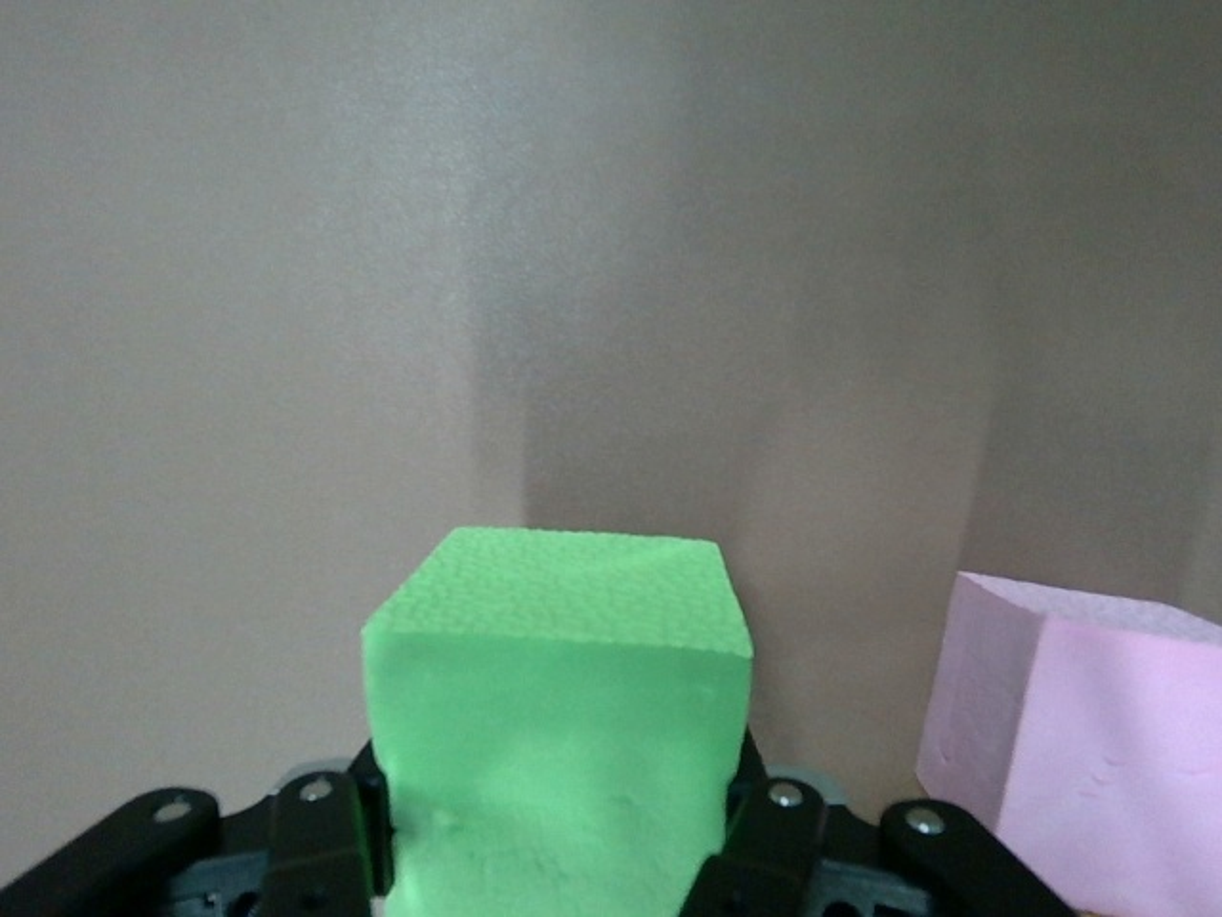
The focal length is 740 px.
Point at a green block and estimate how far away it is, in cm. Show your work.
Location: (558, 677)
Edges: (371, 722), (745, 722)
Apparent size = 745 - 371 = 374 px
True size ≈ 5.9 cm
Distance = focal length × true size / apparent size = 740 × 5.9 / 374 = 11.7 cm
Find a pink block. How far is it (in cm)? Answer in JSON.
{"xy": [1075, 717], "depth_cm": 16.0}
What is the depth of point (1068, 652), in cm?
15.9
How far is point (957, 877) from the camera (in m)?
0.10
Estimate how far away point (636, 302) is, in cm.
21.2
